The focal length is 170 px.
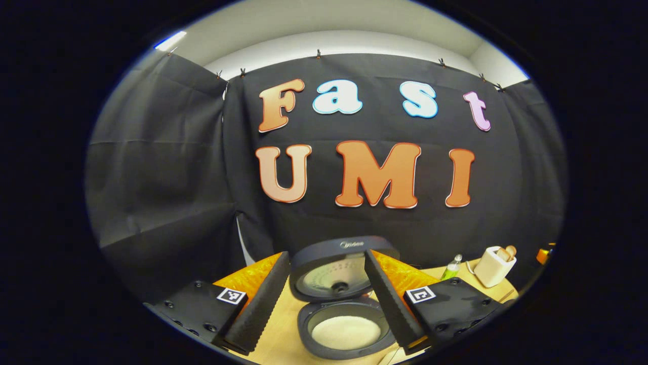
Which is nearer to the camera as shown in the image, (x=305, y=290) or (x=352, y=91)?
(x=305, y=290)

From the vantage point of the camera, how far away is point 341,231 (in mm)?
725

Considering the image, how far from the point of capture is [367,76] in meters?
0.614

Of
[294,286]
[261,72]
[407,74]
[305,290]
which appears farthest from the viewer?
[261,72]

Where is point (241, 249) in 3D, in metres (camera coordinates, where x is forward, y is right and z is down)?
(0.919, -0.565, 0.494)

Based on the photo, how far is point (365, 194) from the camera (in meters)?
0.671

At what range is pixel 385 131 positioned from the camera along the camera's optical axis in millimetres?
626

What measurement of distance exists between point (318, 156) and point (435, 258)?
838mm

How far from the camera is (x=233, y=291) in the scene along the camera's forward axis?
65 millimetres

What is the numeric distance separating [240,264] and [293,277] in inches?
37.17

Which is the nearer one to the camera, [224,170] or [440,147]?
[440,147]

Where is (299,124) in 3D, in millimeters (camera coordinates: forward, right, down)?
(725, -117, -332)

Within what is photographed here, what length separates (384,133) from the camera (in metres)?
0.627

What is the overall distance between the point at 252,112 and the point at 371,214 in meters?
0.896

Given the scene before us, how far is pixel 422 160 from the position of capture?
59.7cm

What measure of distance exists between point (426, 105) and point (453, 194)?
1.590ft

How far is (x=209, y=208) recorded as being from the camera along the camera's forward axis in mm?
695
